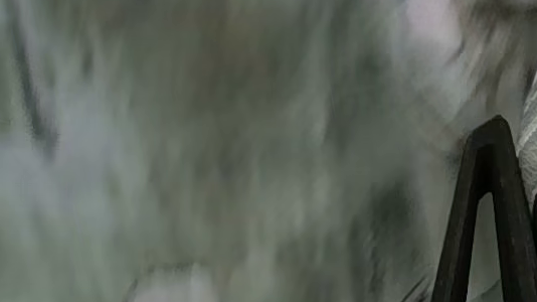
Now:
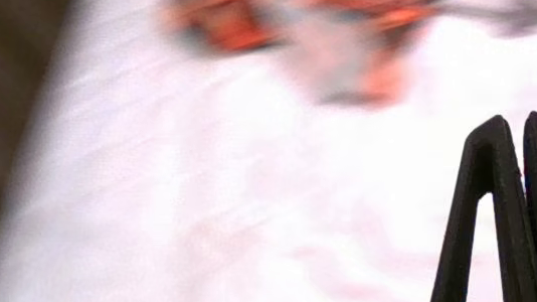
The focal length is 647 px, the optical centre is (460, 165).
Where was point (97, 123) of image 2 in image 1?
out of view
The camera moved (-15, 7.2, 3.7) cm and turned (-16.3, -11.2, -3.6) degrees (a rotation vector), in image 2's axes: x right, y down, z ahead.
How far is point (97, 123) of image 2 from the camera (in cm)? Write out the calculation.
Match in image 1: out of view, so can't triangulate
Depth by eye ≈ 79.2 cm
